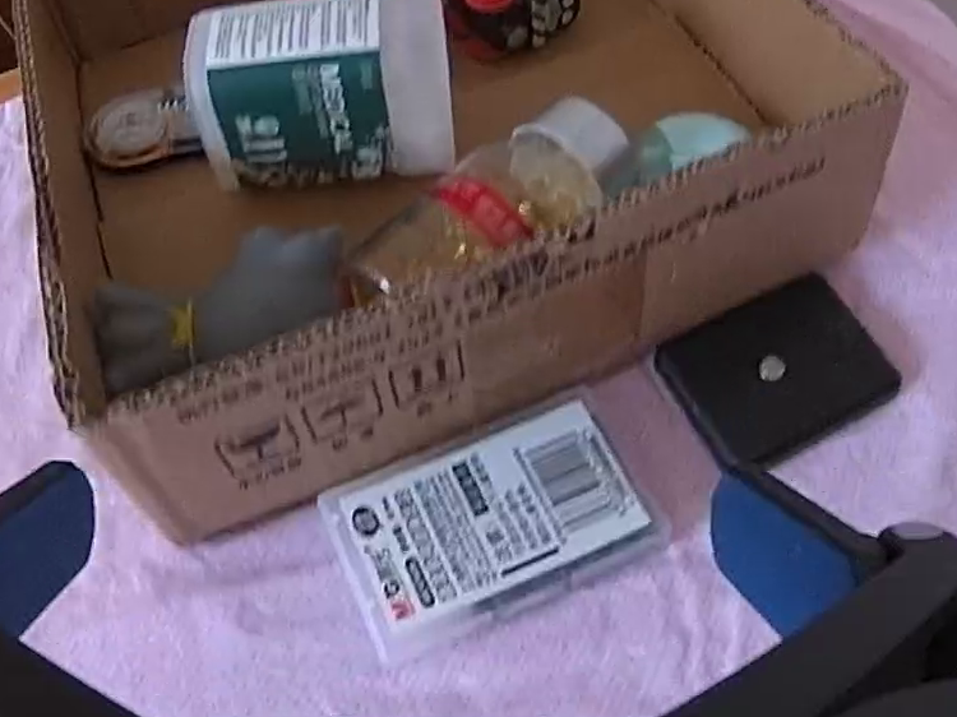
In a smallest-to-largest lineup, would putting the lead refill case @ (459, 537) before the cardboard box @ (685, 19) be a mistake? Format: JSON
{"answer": "no"}
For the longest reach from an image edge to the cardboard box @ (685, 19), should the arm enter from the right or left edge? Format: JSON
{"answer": "left"}
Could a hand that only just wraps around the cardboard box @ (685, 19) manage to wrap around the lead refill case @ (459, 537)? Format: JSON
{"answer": "yes"}
